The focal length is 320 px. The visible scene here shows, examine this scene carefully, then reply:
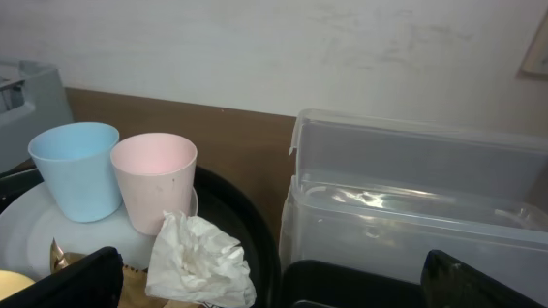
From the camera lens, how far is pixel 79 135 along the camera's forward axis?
32.8cm

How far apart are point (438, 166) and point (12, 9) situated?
0.805 m

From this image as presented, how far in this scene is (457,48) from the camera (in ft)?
1.729

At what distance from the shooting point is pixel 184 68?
2.006 feet

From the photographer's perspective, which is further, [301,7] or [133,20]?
[133,20]

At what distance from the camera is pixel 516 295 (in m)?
0.066

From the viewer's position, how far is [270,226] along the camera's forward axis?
1.165 feet

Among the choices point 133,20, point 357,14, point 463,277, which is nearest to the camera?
point 463,277

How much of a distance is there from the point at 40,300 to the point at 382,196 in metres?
0.400

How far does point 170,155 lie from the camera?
0.324 m

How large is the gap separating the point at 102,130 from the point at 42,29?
45.9 centimetres

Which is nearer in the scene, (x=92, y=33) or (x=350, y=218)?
(x=350, y=218)

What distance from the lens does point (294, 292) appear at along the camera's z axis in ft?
0.876

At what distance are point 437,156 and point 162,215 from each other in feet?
1.063

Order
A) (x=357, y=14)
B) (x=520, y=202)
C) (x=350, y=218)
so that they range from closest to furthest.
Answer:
1. (x=350, y=218)
2. (x=520, y=202)
3. (x=357, y=14)

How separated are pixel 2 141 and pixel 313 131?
389 mm

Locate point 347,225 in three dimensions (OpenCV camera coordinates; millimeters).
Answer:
(55, 53, 237)

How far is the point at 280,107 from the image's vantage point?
0.626 m

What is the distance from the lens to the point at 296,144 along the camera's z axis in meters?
0.307

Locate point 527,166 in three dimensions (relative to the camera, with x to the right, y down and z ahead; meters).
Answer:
(0.309, 0.015, 0.383)

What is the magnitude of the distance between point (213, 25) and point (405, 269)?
499 millimetres

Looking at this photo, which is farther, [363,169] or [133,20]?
[133,20]

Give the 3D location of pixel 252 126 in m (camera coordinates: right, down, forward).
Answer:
(-0.040, -0.051, 0.575)
